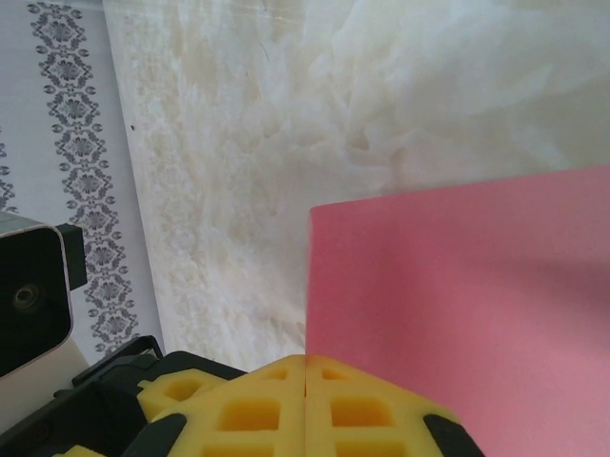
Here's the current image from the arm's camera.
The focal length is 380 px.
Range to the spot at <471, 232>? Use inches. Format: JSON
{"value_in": 4.5}

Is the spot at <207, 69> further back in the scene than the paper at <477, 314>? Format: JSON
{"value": true}

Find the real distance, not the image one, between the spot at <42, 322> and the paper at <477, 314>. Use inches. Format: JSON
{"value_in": 5.0}

